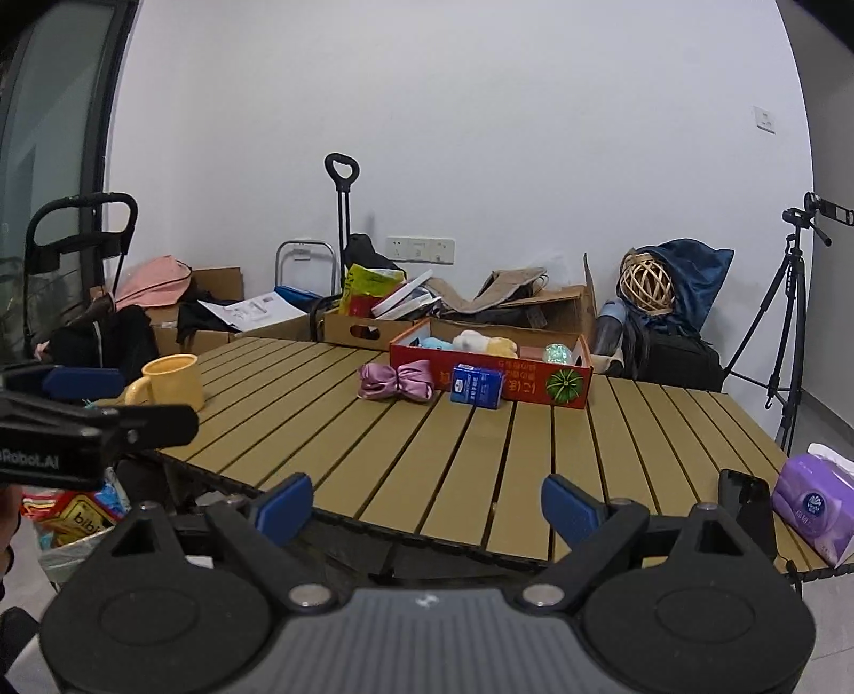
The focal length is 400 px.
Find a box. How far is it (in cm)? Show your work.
Position in the image: (529, 379)
Opposite edges: (389, 346), (592, 372)
Size in the image = sqrt((592 - 389)^2 + (372 - 346)^2) = 205 px
Physical size: about 32.5 cm
Depth = focal length * physical size / size in the image = 400 * 32.5 / 205 = 63.4 cm
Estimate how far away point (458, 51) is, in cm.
105.9
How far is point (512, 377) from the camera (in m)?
0.609
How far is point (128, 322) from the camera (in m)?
0.995
